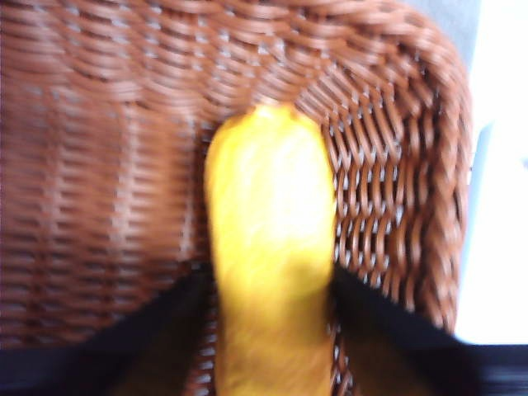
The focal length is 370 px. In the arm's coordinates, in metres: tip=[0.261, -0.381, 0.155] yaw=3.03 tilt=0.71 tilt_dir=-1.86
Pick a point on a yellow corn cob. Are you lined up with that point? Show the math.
Yellow corn cob: at (271, 239)
Spot straight below the gripper: (269, 274)
Error right in the image ≈ -0.003 m
Error up in the image ≈ 0.007 m
Image right, in the arm's axes = (cos(yaw), sin(yaw)) = (cos(3.03), sin(3.03)) = (-0.994, 0.111)
Image up, in the arm's axes = (-sin(yaw), cos(yaw)) = (-0.111, -0.994)
Move = error right × image right + error up × image up = -0.003 × (-0.994, 0.111) + 0.007 × (-0.111, -0.994) = (0.002, -0.007) m
New position = tip + move = (0.261, -0.381) + (0.002, -0.007) = (0.263, -0.388) m
Distance to move = √(0.002² + (-0.007)²) = 0.007 m
Lined up (within 0.02 m)? 0.007 < 0.02, so yes
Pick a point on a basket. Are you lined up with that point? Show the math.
Basket: at (100, 165)
Spot straight below the gripper: (269, 274)
Error right in the image ≈ -0.062 m
Error up in the image ≈ 0.038 m
Image right, in the arm's axes = (cos(yaw), sin(yaw)) = (cos(3.03), sin(3.03)) = (-0.994, 0.111)
Image up, in the arm's axes = (-sin(yaw), cos(yaw)) = (-0.111, -0.994)
Move = error right × image right + error up × image up = -0.062 × (-0.994, 0.111) + 0.038 × (-0.111, -0.994) = (0.057, -0.045) m
New position = tip + move = (0.261, -0.381) + (0.057, -0.045) = (0.318, -0.426) m
Distance to move = √(0.057² + (-0.045)²) = 0.073 m
Lined up (within 0.02 m)? 0.073 ≥ 0.02, so no
